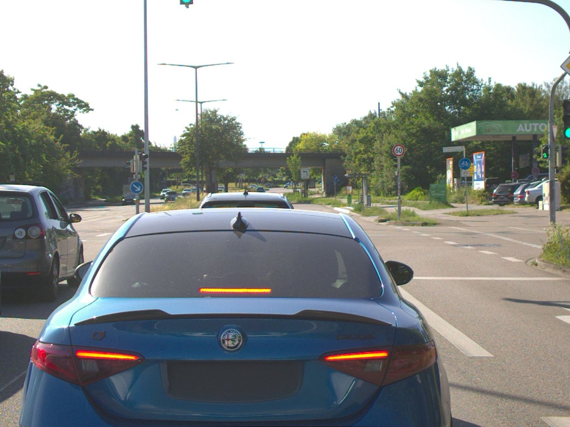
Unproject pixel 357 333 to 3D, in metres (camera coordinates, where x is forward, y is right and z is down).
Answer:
(4.55, 0.27, 0.44)

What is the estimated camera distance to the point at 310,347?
461cm

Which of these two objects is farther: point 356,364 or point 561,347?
point 561,347

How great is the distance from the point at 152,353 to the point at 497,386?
5514 millimetres

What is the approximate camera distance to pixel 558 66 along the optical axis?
82.6 feet

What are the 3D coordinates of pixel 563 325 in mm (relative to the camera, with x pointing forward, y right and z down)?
(14289, 3256, 1302)

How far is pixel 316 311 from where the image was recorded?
16.1 feet

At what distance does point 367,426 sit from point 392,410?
124 mm

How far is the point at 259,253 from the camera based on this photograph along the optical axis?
5122mm

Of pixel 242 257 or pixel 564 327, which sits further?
pixel 564 327

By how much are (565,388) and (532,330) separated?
3976mm

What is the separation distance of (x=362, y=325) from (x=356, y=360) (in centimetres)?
23

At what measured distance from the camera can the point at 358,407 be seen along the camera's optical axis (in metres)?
4.61

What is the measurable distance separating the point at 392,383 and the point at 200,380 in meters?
0.74

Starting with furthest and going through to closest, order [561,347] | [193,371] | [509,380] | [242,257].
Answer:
[561,347] → [509,380] → [242,257] → [193,371]

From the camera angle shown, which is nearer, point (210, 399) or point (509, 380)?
point (210, 399)

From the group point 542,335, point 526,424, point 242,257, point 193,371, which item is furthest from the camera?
point 542,335

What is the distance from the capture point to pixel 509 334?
1320 centimetres

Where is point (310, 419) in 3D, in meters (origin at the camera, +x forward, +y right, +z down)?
(4.63, 0.10, 0.78)

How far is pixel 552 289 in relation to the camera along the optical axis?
63.5 ft

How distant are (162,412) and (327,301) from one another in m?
0.77

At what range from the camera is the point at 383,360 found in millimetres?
4639

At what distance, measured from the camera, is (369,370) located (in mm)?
4674
